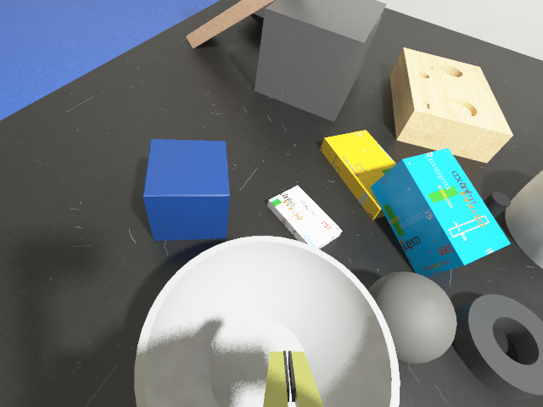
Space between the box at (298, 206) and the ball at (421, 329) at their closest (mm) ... 51
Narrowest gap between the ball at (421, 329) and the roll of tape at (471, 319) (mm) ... 23
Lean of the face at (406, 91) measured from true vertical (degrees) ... 1
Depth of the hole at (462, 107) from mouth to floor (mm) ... 7
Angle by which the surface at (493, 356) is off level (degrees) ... 0
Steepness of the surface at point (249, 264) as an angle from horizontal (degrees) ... 65
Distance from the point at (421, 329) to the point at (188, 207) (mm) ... 163
